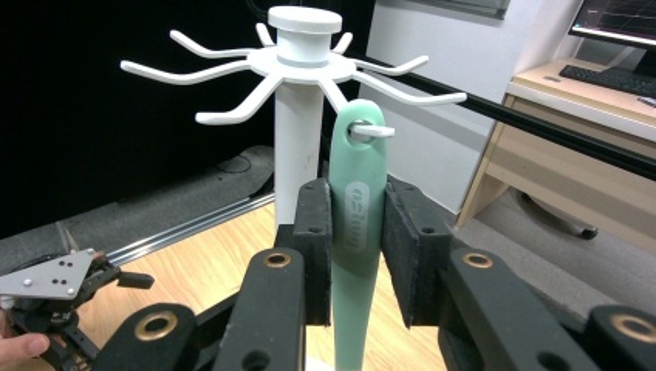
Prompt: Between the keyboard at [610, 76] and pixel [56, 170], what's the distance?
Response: 2.00 m

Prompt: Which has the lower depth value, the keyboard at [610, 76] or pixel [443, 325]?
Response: Pixel [443, 325]

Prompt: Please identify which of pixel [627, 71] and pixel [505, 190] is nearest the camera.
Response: Pixel [627, 71]

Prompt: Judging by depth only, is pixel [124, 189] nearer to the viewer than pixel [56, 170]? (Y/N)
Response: N

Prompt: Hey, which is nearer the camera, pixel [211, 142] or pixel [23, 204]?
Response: Pixel [23, 204]

